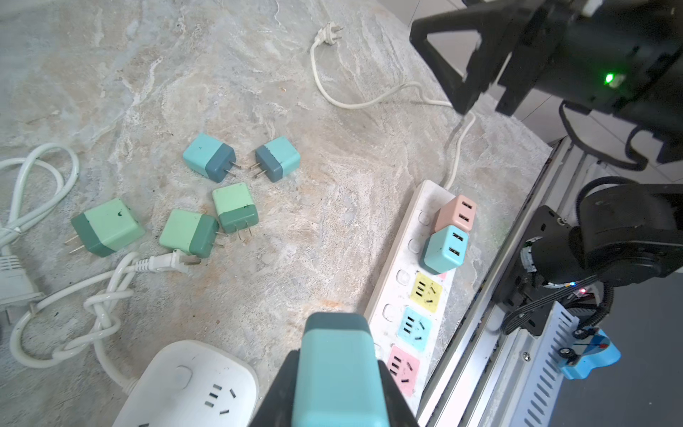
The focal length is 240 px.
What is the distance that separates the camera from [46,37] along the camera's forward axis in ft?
1.082

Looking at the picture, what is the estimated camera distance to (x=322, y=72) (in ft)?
1.358

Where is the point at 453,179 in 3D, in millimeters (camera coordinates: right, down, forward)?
(203, -72, 391)

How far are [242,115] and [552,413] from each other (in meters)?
0.542

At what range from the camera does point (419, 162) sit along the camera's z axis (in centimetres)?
38.8

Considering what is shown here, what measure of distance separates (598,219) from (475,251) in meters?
0.127

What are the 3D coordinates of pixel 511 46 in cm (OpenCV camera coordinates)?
(11.9, -11.1, 15.7)

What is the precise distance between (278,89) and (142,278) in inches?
12.13

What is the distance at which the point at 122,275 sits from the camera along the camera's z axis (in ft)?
0.795

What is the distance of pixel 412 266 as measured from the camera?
0.287 meters

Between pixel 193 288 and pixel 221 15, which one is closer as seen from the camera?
pixel 193 288

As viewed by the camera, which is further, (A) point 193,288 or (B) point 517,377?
(B) point 517,377

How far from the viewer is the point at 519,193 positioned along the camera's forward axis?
1.343 feet

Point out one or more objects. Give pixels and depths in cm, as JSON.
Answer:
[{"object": "teal plug", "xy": [337, 369], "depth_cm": 6.5}, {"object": "yellow socket", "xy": [425, 291], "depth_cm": 28.0}, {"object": "pink adapter", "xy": [455, 213], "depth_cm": 27.0}, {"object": "blue socket", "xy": [413, 329], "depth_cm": 26.2}, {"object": "teal adapter", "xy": [445, 249], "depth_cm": 25.1}, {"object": "pink socket", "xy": [403, 367], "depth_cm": 24.6}]

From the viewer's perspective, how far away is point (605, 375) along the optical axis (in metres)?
0.315

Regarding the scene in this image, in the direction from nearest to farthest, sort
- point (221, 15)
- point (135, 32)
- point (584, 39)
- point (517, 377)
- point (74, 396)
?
point (584, 39) → point (74, 396) → point (517, 377) → point (135, 32) → point (221, 15)

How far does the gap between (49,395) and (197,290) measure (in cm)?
13.6

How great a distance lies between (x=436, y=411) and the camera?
266 mm
